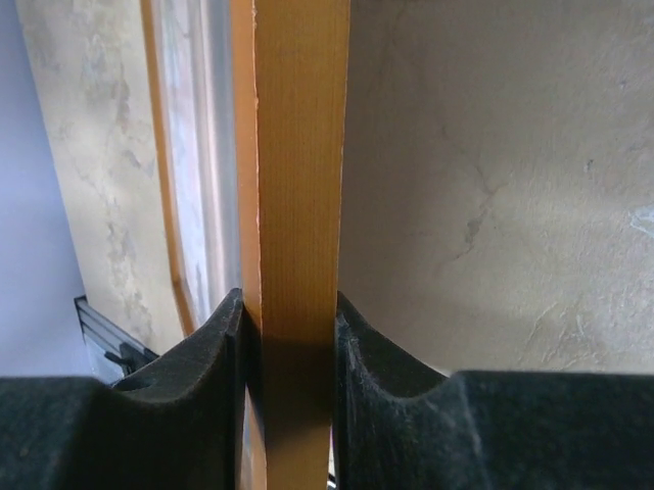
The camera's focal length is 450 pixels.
1. What's the depth to the spot at (x=607, y=187)?
approximately 7.4 in
2. What's the depth to the spot at (x=590, y=149)?
approximately 7.4 in
3. What's the depth to the spot at (x=253, y=299)?
approximately 4.4 in
4. What's the depth to the spot at (x=316, y=461)?
approximately 4.8 in
